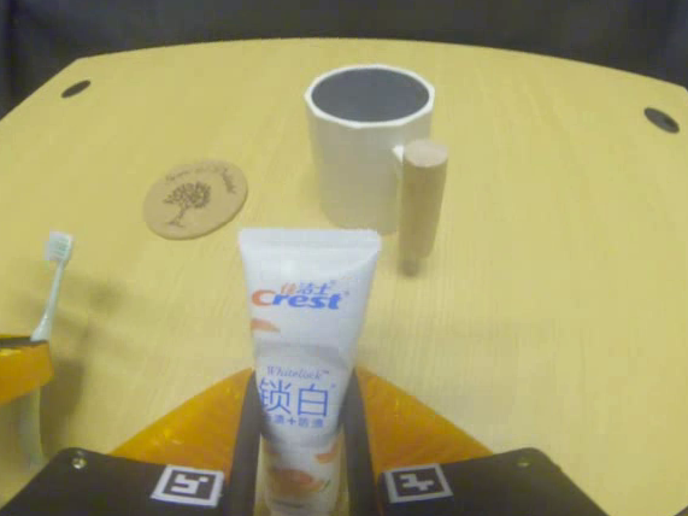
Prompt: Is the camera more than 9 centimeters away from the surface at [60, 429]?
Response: Yes.

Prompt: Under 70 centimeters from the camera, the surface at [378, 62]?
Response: Yes.

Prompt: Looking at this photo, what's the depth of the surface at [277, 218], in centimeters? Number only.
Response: 28.2

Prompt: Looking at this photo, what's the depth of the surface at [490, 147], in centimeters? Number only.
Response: 31.5

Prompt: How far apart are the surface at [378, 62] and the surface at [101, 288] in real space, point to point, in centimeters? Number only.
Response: 42.7

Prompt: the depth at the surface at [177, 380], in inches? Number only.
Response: 8.2

